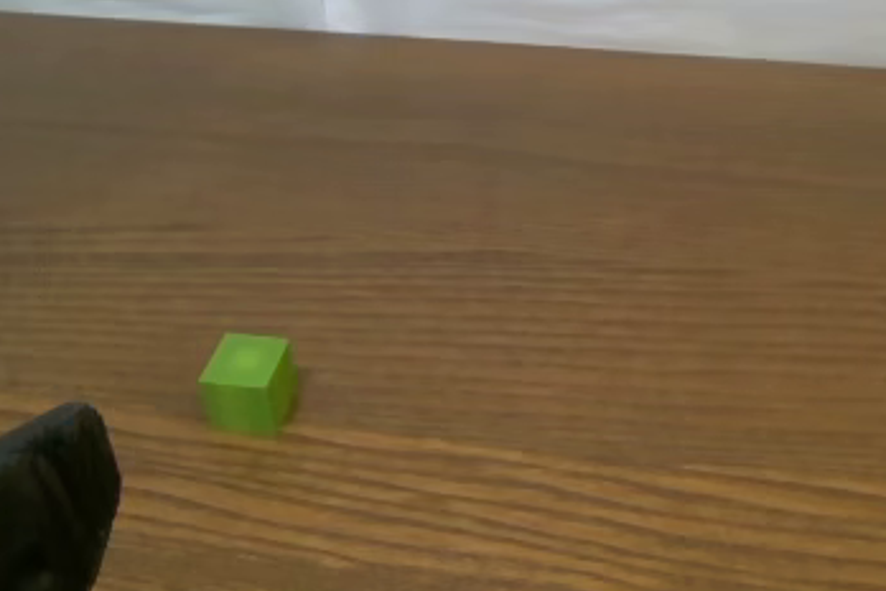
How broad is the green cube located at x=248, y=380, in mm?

around 35 mm

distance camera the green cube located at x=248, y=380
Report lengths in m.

around 0.308 m

